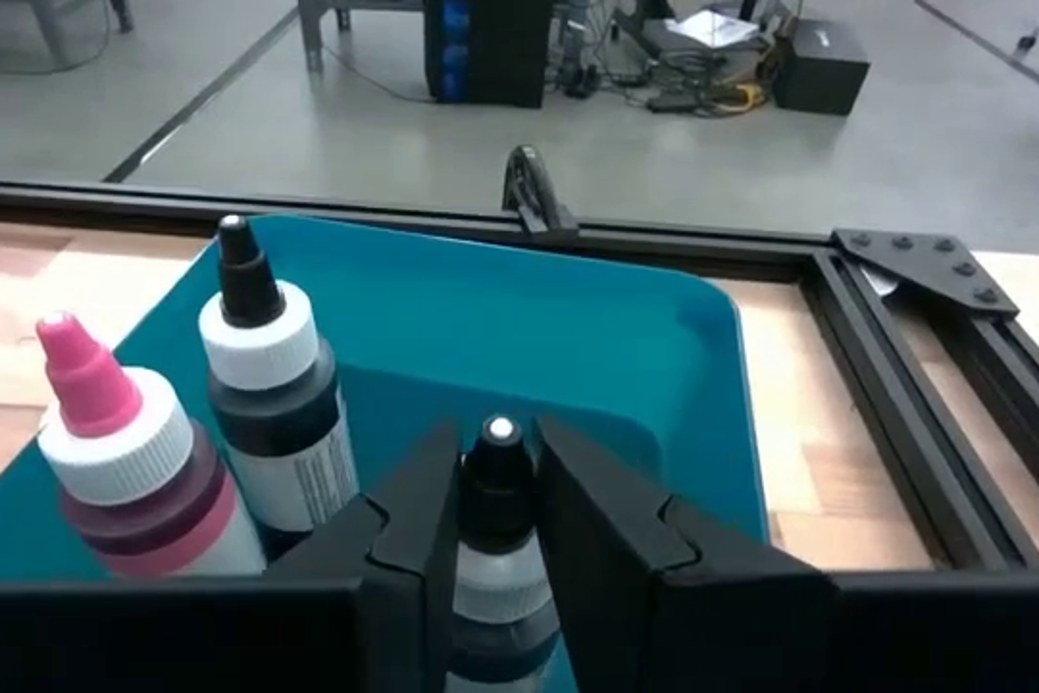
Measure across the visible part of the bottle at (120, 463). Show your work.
Real size ≈ 3.2 cm
Edge pixels: (60, 499), (191, 422)
Apparent size = √((191 − 60)² + (499 − 422)²) = 152 px
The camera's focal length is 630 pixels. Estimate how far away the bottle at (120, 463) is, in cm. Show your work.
Depth = focal length × real size ÷ apparent size = 630 × 3.2 ÷ 152 = 13.3 cm
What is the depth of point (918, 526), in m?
0.219
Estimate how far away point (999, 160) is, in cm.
219.6
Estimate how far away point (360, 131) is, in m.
2.323
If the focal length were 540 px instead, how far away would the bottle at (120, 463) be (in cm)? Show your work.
Depth = focal length × real size ÷ apparent size = 540 × 3.2 ÷ 152 = 11.4 cm
